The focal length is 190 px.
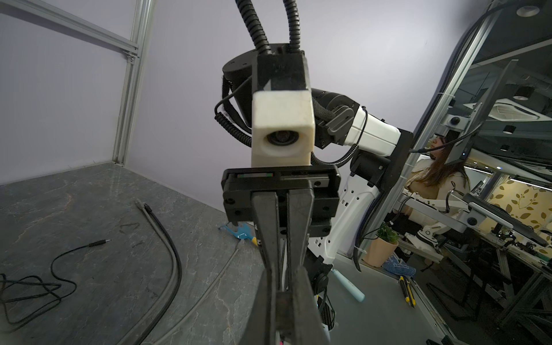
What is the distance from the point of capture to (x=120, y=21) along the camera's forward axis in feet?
2.014

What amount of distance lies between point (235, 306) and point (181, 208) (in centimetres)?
35.2

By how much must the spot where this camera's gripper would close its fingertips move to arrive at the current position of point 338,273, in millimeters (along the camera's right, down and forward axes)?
(193, 265, 537)

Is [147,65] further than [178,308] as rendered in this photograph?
Yes

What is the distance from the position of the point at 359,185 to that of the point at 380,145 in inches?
3.79

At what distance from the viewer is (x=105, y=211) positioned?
509 mm

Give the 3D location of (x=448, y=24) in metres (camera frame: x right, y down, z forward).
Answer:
(0.531, -0.427, 0.610)

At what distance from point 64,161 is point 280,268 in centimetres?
82.4

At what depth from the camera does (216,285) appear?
44.8cm

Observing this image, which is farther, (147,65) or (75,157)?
(147,65)

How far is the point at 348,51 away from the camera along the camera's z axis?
0.652 metres

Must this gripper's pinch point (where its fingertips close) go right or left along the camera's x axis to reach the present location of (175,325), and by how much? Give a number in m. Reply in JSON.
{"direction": "left", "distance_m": 0.181}

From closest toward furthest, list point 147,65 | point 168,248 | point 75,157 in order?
point 168,248, point 75,157, point 147,65

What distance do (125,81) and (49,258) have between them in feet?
1.919

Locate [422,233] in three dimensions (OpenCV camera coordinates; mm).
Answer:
(891, 371, 1208)

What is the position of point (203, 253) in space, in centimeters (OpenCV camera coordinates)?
(-20.0, 20.7, 51.5)

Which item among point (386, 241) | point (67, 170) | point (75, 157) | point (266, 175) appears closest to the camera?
point (266, 175)

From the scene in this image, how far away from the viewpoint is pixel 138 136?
0.772 meters

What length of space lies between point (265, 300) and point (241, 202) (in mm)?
94

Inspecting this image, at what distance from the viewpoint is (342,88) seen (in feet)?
2.219

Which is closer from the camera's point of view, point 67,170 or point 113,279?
point 113,279

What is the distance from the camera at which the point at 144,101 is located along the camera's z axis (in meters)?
0.743

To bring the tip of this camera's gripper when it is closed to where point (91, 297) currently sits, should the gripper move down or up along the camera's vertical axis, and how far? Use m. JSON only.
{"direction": "down", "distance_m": 0.155}

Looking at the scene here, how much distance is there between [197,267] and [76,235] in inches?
10.34

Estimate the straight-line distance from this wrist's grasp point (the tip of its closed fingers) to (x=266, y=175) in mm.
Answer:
82

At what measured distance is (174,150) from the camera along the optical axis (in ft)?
2.529

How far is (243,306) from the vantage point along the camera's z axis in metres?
0.428
